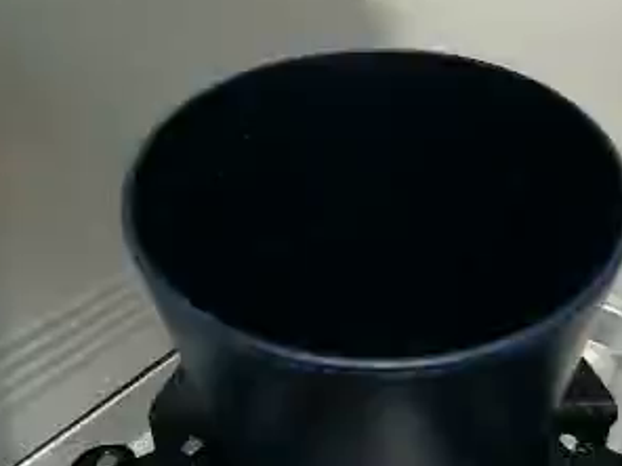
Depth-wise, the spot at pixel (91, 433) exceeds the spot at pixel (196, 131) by 17.3 cm.
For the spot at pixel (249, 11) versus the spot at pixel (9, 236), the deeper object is the spot at pixel (249, 11).
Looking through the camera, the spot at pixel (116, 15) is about 21.2 cm away.
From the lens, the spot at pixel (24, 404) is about 25.0 cm away.
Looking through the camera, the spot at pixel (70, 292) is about 24.7 cm away.
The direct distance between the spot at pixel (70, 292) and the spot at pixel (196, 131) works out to 17.1 cm.
